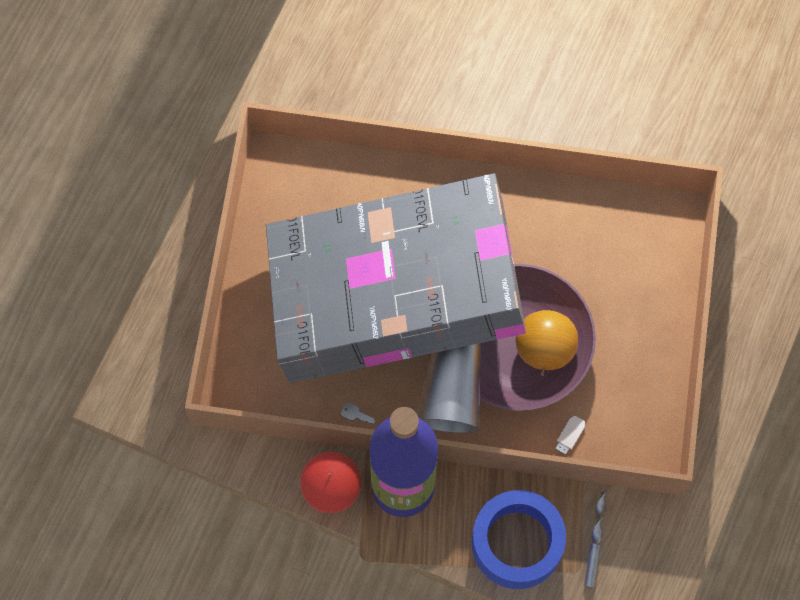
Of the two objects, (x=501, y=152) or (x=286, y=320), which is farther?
(x=501, y=152)

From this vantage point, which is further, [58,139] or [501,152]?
[58,139]

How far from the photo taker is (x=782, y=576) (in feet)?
9.740

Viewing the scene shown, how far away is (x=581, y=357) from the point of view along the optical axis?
7.474 feet

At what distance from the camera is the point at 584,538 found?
2.237 meters

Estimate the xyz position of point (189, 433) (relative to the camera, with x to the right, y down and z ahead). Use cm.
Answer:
(-25.6, 16.2, 227.8)

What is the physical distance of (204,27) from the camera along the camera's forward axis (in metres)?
3.278

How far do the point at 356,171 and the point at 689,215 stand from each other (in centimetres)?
42.5

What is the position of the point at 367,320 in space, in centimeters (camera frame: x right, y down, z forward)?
(-3.8, 2.4, 216.9)

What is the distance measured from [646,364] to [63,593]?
112.5 cm

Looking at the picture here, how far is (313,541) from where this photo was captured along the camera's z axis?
2985mm

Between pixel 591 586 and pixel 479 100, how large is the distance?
2.113 feet

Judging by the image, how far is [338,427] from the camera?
2.203 meters

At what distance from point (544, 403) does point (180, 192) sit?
112.2 cm

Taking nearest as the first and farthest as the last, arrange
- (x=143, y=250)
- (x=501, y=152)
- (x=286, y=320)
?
(x=286, y=320), (x=501, y=152), (x=143, y=250)

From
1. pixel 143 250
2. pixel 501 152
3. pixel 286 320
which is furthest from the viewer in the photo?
pixel 143 250

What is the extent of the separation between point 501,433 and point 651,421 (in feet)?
0.601

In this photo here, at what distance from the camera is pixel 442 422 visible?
223.6cm

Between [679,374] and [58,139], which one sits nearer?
[679,374]

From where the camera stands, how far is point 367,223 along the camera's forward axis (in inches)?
88.39

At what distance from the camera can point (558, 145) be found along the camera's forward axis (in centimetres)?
232.0

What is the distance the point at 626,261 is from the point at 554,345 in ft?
0.600

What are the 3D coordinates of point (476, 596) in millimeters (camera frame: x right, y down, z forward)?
(91, 352, 2228)
